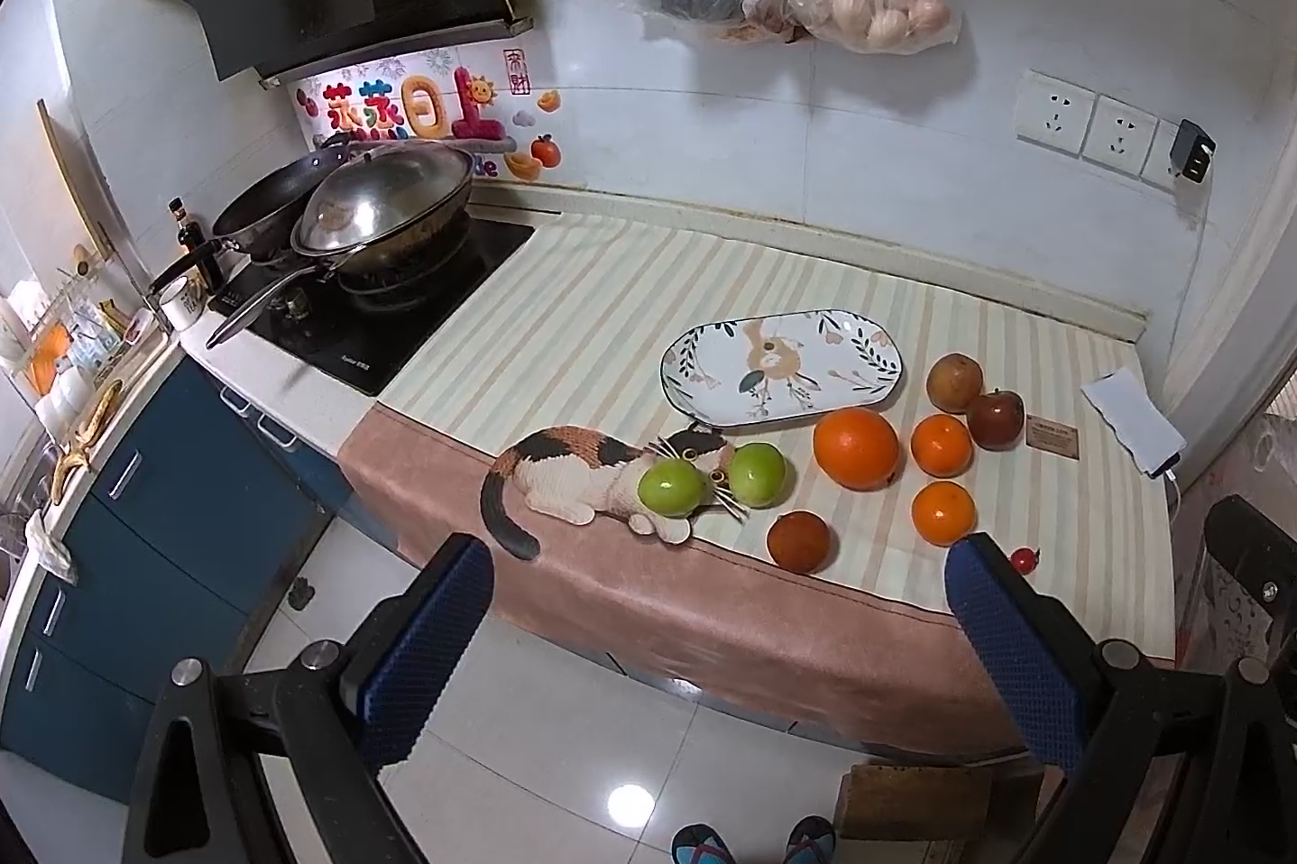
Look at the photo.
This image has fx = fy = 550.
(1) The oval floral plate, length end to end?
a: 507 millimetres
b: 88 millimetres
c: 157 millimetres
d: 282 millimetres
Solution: d: 282 millimetres
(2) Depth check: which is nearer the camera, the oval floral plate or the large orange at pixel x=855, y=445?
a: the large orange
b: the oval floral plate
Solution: a: the large orange
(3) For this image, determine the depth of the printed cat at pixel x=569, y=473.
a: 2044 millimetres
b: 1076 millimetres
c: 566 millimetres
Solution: c: 566 millimetres
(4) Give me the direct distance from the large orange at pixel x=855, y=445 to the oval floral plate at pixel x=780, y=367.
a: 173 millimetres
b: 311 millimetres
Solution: a: 173 millimetres
